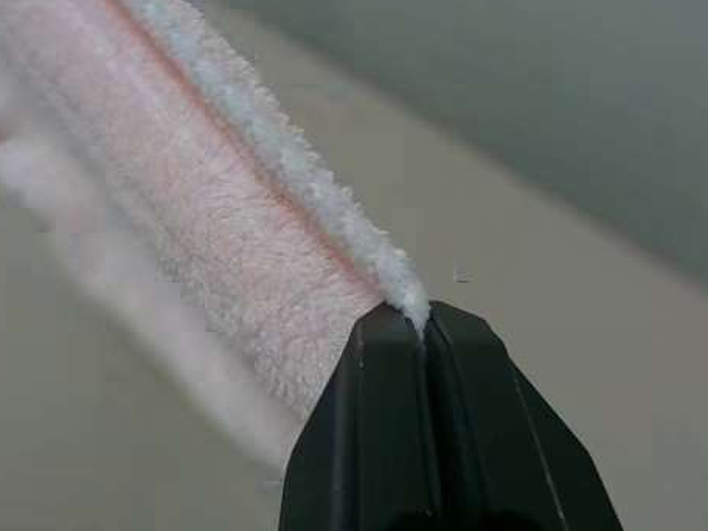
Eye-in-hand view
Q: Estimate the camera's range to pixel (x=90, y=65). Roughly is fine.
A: It's roughly 0.12 m from the lens.
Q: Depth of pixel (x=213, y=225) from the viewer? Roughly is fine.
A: I'd estimate 0.11 m.
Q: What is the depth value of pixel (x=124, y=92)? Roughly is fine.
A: About 0.12 m.
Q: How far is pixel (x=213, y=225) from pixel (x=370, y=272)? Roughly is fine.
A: It's about 0.03 m.
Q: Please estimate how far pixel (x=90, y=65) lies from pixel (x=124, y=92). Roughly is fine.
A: approx 0.01 m
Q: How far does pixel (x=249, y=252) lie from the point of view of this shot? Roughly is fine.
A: Approximately 0.11 m.
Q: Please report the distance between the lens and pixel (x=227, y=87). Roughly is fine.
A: About 0.11 m.
